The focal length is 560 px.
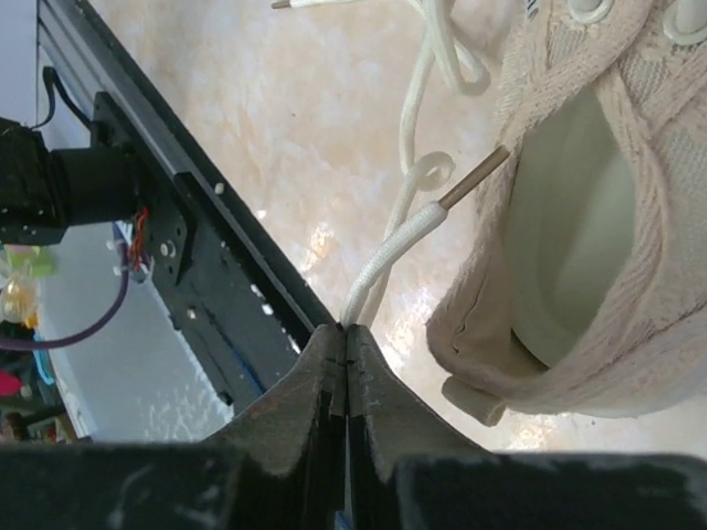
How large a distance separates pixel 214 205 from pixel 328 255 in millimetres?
145

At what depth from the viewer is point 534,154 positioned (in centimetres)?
12.7

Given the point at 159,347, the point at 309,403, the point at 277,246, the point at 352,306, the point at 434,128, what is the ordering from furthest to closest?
the point at 159,347
the point at 277,246
the point at 434,128
the point at 352,306
the point at 309,403

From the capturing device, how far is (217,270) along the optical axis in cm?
40.4

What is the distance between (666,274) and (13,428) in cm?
372.2

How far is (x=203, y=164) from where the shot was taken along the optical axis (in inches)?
16.16

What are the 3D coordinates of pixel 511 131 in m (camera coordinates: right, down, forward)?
(0.035, -0.030, 0.123)

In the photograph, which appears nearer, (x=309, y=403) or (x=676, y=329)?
(x=309, y=403)

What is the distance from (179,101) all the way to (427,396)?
0.28m

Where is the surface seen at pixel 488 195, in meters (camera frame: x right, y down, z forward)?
(0.033, -0.017, 0.135)

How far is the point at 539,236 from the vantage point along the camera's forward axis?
0.14m

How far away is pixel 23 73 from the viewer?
66.4 centimetres

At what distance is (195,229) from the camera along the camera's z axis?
41.8cm

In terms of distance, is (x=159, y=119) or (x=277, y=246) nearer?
(x=277, y=246)

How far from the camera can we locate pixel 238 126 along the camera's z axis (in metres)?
0.35

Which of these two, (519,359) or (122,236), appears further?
(122,236)

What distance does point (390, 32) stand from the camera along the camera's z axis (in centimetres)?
24.2

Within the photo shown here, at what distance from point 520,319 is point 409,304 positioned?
0.11m

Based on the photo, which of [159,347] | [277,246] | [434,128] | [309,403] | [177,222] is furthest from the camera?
[159,347]

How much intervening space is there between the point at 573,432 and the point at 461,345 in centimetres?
10.2

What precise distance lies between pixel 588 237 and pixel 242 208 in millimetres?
275

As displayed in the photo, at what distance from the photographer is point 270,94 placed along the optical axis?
0.32 metres

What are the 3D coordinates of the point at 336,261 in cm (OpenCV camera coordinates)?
(-0.9, -0.2, 30.3)
